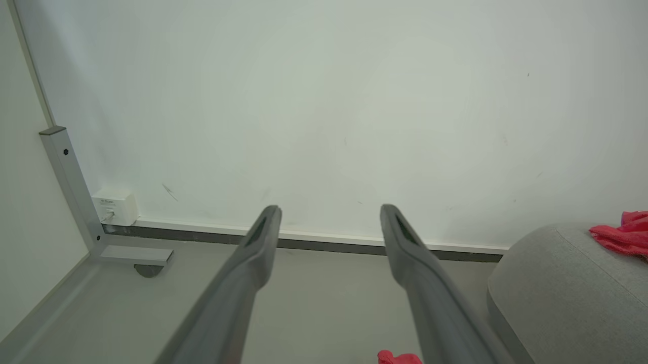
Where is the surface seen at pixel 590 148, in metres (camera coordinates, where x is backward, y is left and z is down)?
(-0.660, -0.755, -0.127)

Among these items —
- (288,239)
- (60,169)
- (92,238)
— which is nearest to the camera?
(60,169)

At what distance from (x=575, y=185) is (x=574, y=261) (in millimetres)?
442

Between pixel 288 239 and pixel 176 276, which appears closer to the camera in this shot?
pixel 176 276

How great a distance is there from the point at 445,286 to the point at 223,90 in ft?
2.012

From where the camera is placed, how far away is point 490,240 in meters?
0.824

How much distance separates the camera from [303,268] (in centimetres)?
74.1

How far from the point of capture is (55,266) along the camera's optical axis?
478mm

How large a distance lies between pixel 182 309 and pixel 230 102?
1.648 ft

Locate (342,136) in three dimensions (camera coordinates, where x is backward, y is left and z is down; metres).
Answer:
(-0.621, -0.046, -0.144)

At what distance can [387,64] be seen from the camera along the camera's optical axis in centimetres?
54.3

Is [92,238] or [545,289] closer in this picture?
[545,289]

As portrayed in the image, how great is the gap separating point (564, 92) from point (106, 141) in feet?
3.791

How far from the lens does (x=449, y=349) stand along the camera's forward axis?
0.183 feet

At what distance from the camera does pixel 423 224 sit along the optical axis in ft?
2.543

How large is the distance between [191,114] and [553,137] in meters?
0.938

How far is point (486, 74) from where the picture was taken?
1.835ft

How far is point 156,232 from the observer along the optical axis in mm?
728

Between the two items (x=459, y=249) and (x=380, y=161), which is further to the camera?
(x=459, y=249)

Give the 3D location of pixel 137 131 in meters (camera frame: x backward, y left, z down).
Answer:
(-0.593, 0.461, -0.153)

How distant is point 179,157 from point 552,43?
3.058 ft

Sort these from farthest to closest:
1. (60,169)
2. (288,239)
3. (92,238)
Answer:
(288,239)
(92,238)
(60,169)

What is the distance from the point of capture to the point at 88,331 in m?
0.494
